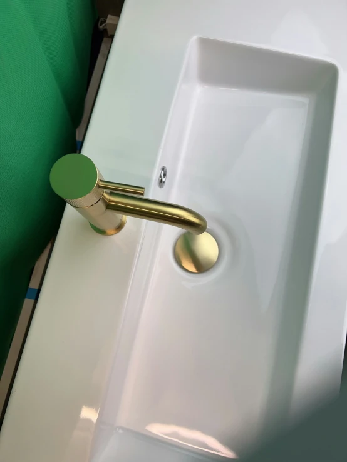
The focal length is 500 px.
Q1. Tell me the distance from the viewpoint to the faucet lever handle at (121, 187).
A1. 52.0 centimetres

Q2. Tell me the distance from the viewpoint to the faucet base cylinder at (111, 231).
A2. 59.7 centimetres

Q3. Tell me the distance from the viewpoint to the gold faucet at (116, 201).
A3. 52.2 centimetres

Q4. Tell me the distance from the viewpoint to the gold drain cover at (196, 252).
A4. 69.8 centimetres

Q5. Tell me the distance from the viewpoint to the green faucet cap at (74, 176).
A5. 49.7 centimetres

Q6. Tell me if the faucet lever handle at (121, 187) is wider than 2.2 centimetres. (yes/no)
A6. no

